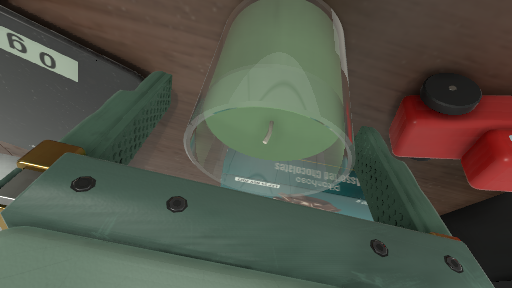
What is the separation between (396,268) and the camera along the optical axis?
0.061 meters

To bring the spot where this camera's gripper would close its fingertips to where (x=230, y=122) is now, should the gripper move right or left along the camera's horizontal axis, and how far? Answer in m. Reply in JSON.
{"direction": "left", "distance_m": 0.020}

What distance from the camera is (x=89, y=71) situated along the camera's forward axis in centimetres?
19.2

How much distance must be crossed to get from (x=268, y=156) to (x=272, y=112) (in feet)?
0.133

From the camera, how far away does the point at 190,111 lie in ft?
0.793

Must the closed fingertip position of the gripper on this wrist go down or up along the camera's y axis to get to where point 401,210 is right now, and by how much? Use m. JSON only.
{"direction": "down", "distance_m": 0.043}

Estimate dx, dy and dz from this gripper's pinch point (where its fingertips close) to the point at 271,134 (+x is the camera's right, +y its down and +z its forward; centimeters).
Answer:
(0.3, 1.2, -0.6)

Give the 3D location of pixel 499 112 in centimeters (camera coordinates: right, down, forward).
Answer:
(14.9, -1.9, 15.8)

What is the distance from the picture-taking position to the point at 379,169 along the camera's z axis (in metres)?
0.124

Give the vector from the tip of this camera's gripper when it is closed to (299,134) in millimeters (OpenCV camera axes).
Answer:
(18, 12, -9)

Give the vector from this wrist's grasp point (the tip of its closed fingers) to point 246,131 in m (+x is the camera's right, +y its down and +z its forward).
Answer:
(-0.011, 0.010, -0.005)

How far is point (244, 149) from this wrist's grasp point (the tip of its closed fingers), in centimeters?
2.6

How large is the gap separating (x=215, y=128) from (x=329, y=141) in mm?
64

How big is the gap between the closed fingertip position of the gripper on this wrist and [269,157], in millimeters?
29

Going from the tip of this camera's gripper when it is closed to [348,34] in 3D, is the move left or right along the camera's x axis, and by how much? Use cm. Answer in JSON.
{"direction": "right", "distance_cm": 5.1}

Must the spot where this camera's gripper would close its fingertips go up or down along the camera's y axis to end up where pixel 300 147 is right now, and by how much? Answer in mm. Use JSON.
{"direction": "down", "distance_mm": 19}

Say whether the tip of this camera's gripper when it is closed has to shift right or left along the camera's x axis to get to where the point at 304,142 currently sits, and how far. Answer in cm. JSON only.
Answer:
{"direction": "right", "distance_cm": 2.2}

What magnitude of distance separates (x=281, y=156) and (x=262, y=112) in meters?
0.040

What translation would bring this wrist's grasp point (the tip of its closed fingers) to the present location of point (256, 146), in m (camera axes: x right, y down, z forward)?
(-0.006, 0.018, 0.006)

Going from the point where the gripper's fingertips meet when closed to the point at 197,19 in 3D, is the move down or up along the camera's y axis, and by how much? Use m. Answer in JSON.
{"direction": "up", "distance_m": 0.063}
